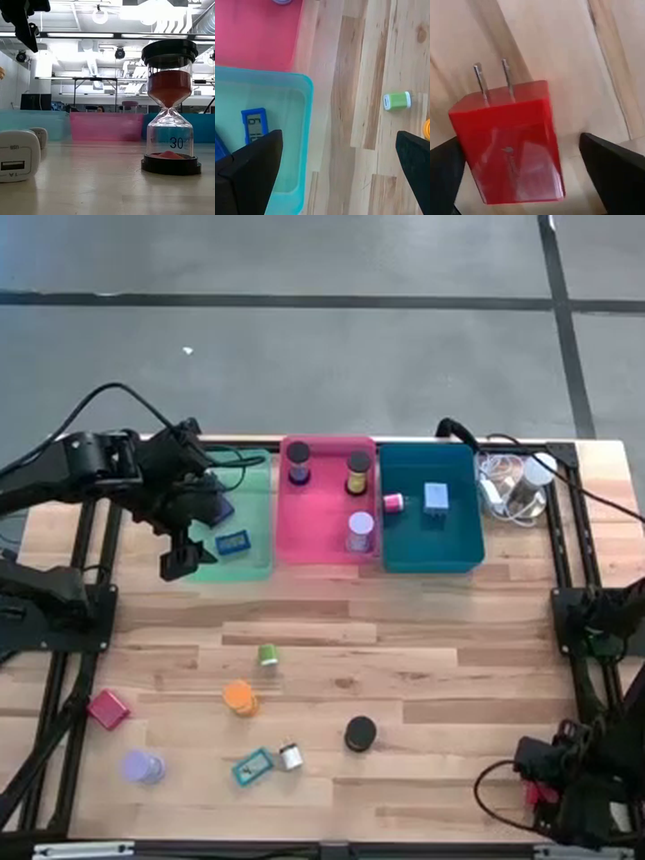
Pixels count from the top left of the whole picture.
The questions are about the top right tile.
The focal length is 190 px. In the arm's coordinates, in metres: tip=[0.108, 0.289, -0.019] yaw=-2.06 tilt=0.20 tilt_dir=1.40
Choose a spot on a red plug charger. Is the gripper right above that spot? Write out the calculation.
Red plug charger: at (506, 129)
Going straight down, the gripper lands at: (528, 140)
Error right in the picture ~ -0.007 m
Error up in the picture ~ 0.022 m
Picture right, in the arm's axes = (cos(yaw), sin(yaw)) = (cos(-2.06), sin(-2.06)) = (-0.470, -0.883)
Picture up, in the arm's axes = (-sin(yaw), cos(yaw)) = (0.883, -0.470)
Move = error right * picture right + error up * picture up = -0.007 * (-0.470, -0.883) + 0.022 * (0.883, -0.470) = (0.023, -0.004) m
Target = tip + move = (0.108, 0.289) + (0.023, -0.004) = (0.131, 0.285) m
Distance to move = sqrt(0.023**2 + (-0.004)**2) = 0.023 m
Lined up (within 0.02 m)? 0.023 >= 0.02, so no
